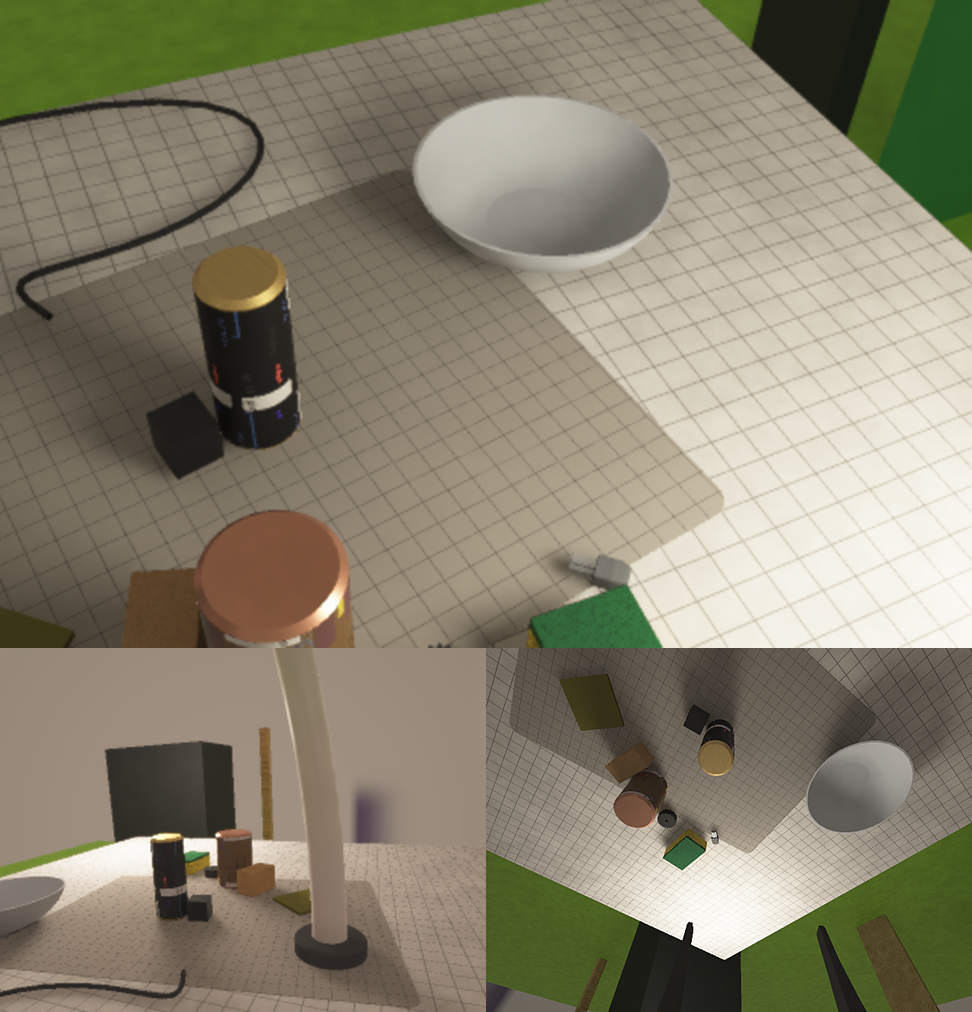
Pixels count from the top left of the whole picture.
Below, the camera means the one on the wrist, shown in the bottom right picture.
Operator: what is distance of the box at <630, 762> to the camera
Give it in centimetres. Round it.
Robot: ~46 centimetres.
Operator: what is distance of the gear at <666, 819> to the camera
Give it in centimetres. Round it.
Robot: ~56 centimetres.
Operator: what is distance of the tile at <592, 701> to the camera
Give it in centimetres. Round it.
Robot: ~44 centimetres.
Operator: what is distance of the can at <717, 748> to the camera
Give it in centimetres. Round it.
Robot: ~35 centimetres.
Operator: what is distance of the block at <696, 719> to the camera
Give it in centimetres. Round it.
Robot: ~43 centimetres.
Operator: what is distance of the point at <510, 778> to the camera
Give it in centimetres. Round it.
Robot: ~53 centimetres.
